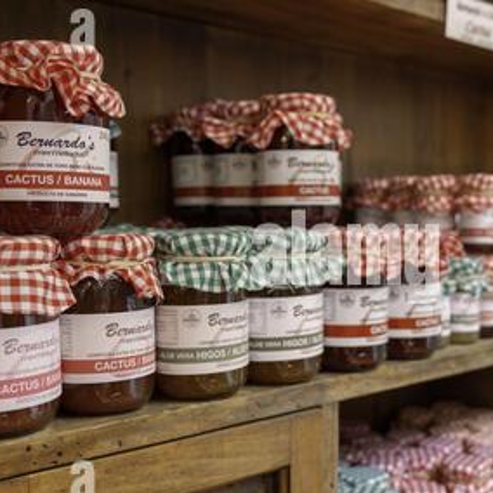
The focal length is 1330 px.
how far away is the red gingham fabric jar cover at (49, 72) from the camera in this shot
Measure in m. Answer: 0.823m
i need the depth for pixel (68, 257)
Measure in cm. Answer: 84.8cm
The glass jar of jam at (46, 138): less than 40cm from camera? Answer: No
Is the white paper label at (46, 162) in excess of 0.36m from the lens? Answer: Yes
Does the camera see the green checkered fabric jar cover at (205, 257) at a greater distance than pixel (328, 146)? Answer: No
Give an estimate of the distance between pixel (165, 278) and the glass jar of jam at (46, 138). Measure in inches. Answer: 5.2in
